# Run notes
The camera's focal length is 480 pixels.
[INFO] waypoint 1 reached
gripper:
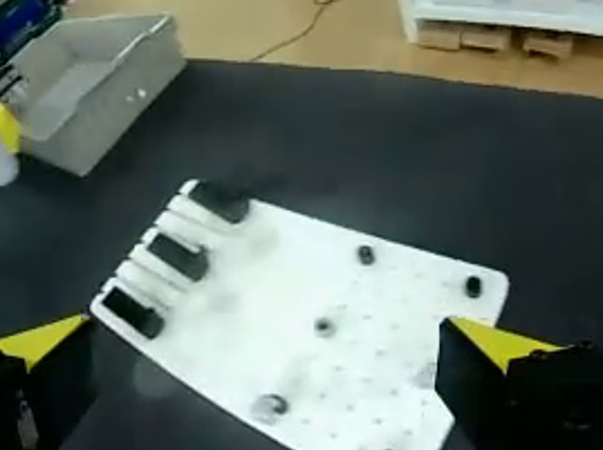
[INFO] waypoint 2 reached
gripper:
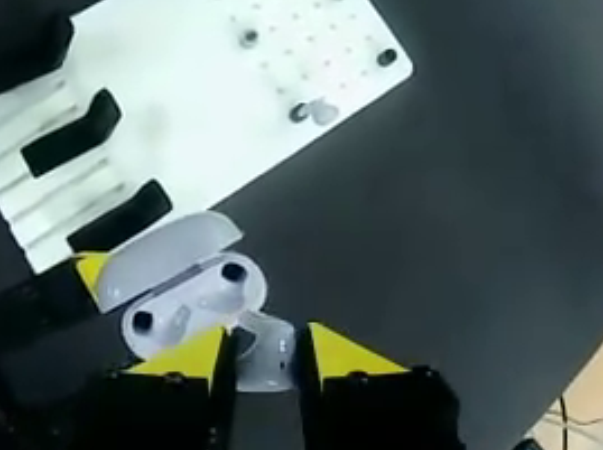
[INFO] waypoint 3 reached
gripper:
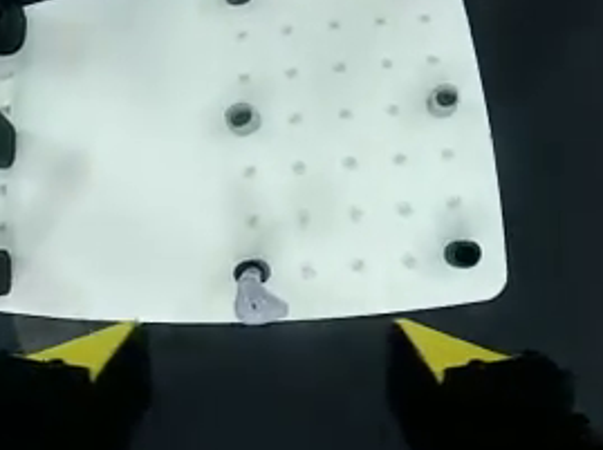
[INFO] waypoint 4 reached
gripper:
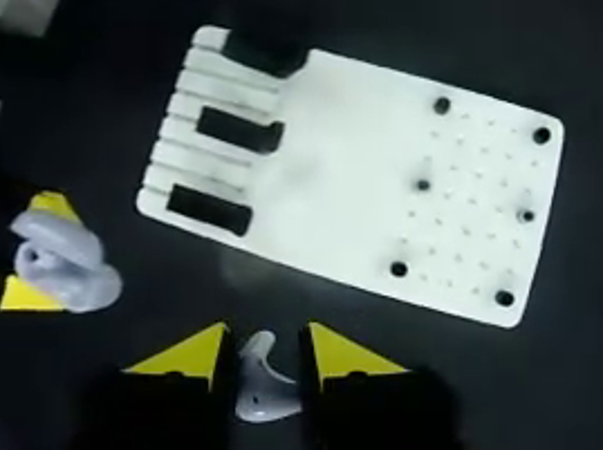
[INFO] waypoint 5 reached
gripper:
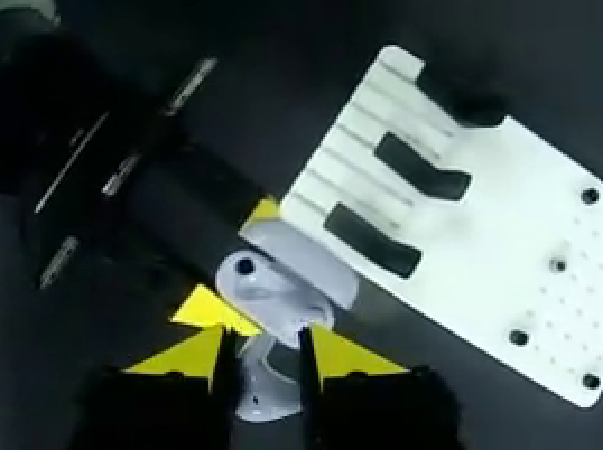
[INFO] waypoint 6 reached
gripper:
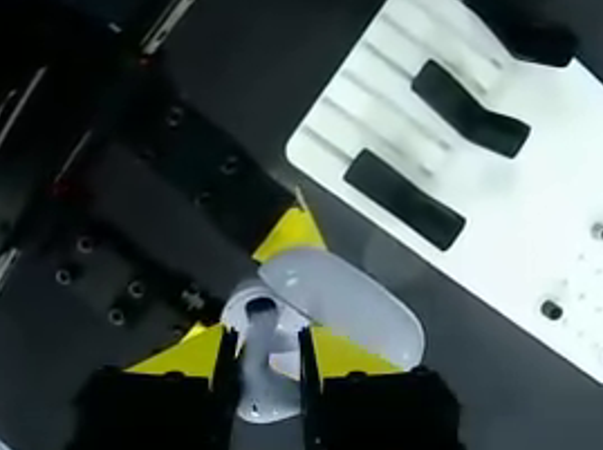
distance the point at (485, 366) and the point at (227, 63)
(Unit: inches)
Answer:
10 inches
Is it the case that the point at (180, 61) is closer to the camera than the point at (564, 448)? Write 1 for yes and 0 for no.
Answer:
1
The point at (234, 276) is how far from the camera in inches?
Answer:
11 inches
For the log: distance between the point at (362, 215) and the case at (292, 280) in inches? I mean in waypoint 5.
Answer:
6 inches
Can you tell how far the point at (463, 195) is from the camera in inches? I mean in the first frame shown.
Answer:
14 inches
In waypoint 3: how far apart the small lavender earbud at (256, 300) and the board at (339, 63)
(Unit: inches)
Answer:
4 inches
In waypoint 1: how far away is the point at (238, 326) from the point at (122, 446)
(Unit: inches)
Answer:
5 inches
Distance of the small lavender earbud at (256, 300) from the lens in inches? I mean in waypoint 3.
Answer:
6 inches
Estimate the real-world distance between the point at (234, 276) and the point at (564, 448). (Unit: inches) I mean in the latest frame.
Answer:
12 inches
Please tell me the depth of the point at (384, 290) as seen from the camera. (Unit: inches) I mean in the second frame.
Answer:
13 inches
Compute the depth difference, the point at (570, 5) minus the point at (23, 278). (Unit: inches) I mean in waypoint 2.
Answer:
5 inches
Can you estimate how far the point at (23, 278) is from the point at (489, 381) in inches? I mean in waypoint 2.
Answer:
14 inches
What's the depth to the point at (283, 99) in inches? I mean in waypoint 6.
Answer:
10 inches
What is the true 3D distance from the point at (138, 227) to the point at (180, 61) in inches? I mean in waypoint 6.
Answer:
4 inches
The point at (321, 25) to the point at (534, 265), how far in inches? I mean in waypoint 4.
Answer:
10 inches
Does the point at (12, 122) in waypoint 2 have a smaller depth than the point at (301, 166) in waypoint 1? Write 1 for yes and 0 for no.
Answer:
1
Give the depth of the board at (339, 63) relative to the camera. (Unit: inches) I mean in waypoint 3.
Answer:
7 inches
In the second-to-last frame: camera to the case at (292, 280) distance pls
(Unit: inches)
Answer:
7 inches
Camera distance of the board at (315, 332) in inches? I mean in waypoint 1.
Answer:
12 inches
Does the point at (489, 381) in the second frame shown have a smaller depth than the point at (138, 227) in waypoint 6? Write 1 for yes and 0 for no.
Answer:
0
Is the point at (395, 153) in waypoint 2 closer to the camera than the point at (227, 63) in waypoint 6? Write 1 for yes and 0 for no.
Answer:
0
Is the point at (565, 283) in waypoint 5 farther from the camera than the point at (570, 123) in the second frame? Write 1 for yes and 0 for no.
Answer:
0
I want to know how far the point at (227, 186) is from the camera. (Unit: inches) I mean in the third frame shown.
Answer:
7 inches
